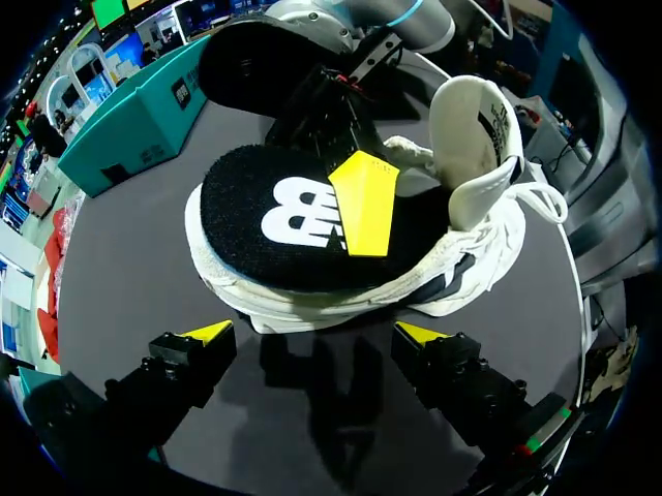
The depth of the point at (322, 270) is 7.5 cm.
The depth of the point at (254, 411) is 14.5 cm.
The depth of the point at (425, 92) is 33.1 cm.
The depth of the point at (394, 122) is 27.9 cm.
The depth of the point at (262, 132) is 28.0 cm.
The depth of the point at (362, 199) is 7.9 cm.
